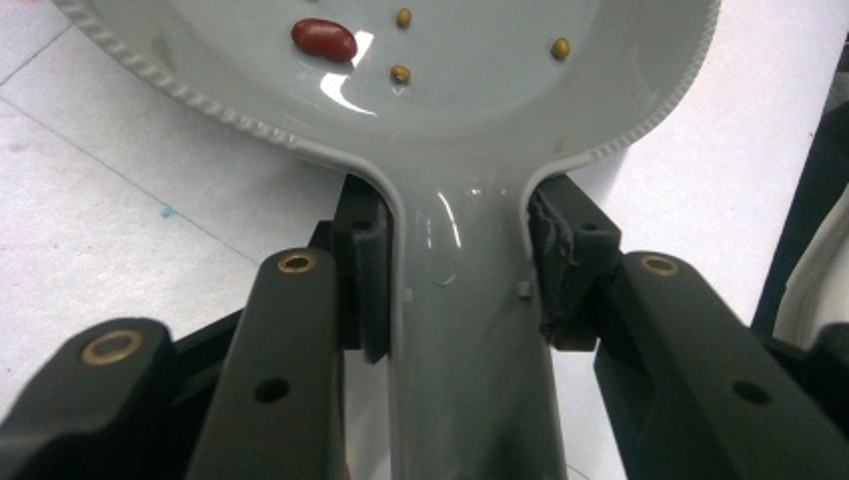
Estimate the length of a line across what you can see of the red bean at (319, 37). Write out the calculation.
True size ≈ 1.5 cm
Opposite edges: (292, 29), (355, 48)
Size in the image = √((355 − 292)² + (48 − 29)²) = 66 px
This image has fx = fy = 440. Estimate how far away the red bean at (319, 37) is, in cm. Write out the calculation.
Distance from the camera = focal length × true size ÷ size in the image = 440 × 1.5 ÷ 66 = 10.0 cm
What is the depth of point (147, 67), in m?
0.068
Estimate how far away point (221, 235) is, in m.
0.101
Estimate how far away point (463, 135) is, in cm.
10.8
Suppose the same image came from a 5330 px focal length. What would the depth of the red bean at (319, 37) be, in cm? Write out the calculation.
Distance from the camera = focal length × true size ÷ size in the image = 5330 × 1.5 ÷ 66 = 121.1 cm
